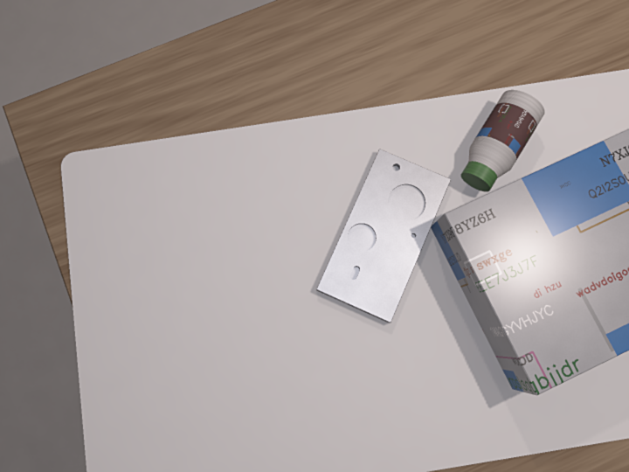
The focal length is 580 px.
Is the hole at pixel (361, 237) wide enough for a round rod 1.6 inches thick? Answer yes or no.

No.

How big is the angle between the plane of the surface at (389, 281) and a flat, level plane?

0 degrees.

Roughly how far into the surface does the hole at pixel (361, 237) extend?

0.2 inches.

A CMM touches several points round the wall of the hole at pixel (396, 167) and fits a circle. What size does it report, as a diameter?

0.3 inches.

